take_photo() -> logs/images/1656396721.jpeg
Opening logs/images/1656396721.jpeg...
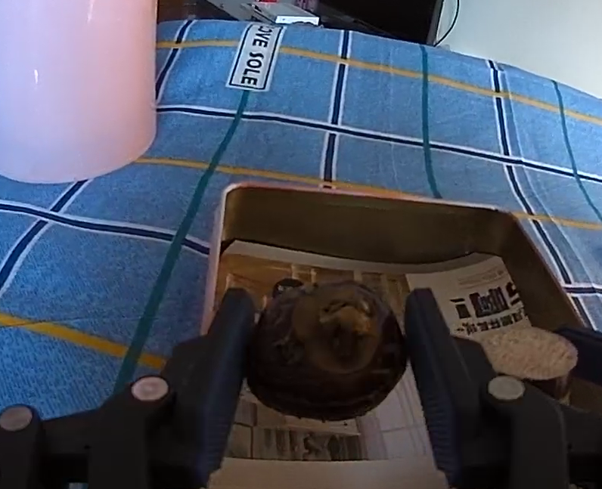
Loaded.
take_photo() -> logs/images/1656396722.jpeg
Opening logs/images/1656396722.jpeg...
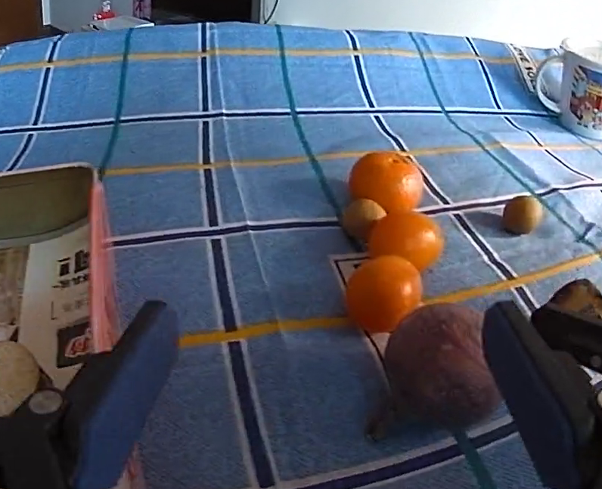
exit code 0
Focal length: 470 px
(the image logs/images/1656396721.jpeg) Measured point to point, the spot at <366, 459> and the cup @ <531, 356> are 7.2cm apart.
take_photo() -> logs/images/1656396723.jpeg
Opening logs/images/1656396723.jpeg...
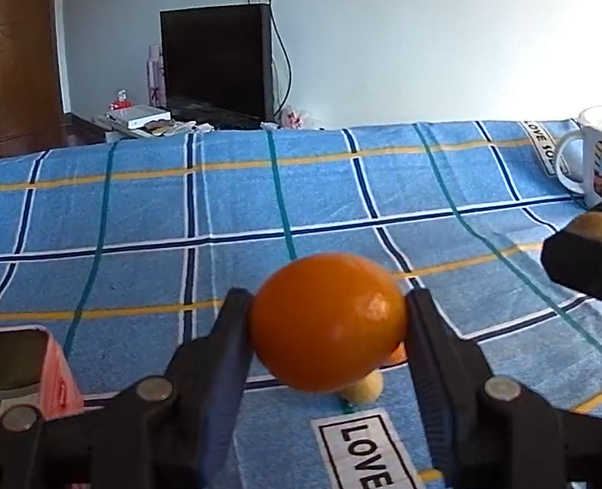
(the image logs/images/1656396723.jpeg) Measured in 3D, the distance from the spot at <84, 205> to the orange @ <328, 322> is 33.9cm.
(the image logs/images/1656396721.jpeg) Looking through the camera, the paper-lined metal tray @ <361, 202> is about 21.8cm away.
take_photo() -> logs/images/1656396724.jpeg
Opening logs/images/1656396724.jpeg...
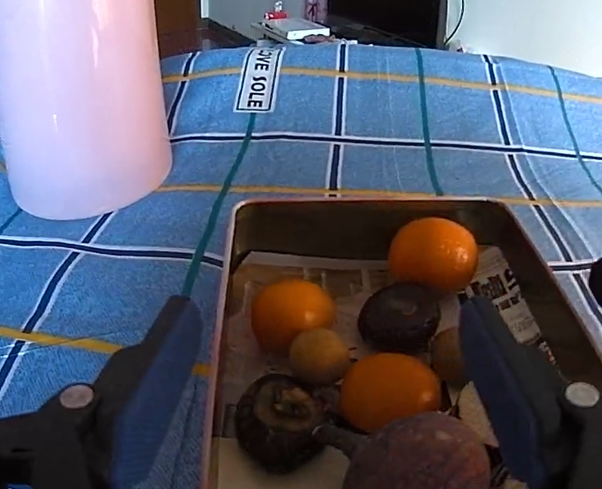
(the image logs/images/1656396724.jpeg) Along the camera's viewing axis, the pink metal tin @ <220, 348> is 16.3cm out.
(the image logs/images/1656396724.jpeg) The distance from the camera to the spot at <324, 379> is 17.8cm.
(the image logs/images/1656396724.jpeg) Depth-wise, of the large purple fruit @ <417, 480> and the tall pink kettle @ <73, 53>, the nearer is the large purple fruit.
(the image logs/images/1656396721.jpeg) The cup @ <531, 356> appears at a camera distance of 12.8cm.
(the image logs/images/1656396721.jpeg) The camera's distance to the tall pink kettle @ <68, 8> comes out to 20.6cm.
